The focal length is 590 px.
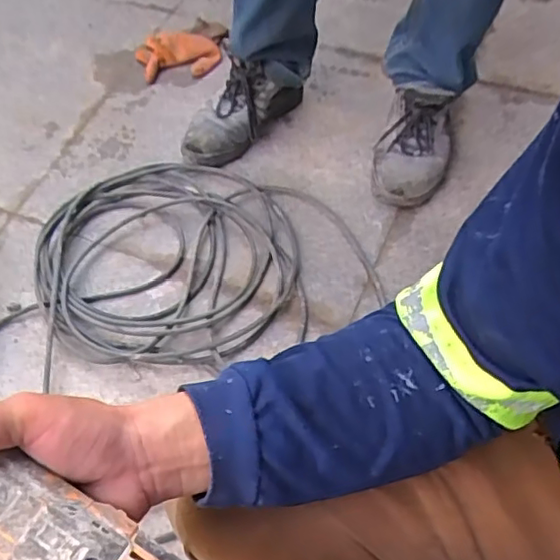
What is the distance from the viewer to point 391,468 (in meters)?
0.348

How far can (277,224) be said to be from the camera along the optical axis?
3.231 feet

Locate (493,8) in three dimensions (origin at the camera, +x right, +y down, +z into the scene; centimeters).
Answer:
(26.8, -34.1, 89.1)

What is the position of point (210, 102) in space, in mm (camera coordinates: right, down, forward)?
(-124, -293, 1071)

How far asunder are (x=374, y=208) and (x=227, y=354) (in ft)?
1.146

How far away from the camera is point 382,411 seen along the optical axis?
342 mm

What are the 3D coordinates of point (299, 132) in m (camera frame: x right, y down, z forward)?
(0.026, -0.247, 1.109)

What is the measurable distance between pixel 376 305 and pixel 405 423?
1.878 feet

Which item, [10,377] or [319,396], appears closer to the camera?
[319,396]

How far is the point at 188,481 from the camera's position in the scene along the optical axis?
12.19 inches

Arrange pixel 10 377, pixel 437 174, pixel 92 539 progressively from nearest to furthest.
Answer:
pixel 92 539 → pixel 10 377 → pixel 437 174

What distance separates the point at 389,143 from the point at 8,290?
0.643m

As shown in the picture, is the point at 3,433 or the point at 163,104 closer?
the point at 3,433

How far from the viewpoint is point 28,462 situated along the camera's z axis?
265mm

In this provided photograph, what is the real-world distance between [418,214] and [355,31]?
1.591ft

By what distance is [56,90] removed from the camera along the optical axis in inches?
48.03

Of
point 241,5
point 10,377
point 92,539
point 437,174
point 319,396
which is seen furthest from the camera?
point 437,174

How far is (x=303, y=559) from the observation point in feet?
1.165

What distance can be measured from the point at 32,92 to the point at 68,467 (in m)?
1.115

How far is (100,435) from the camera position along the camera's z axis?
0.276m

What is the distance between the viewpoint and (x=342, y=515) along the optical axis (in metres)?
0.354

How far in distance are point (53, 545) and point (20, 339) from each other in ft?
2.255

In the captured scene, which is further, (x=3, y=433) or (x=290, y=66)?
(x=290, y=66)
